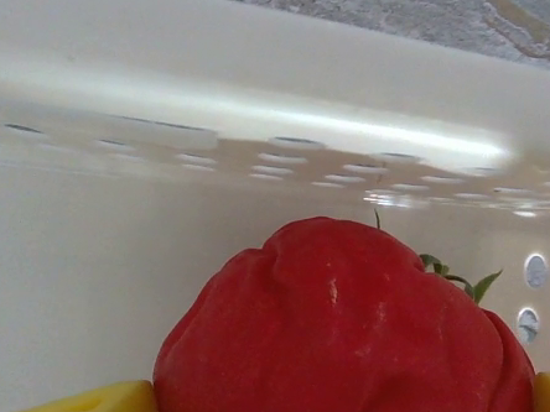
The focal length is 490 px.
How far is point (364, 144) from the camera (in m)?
0.06
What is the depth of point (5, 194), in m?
0.11
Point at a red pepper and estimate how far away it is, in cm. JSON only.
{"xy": [336, 329], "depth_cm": 8.0}
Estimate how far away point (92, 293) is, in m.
0.12
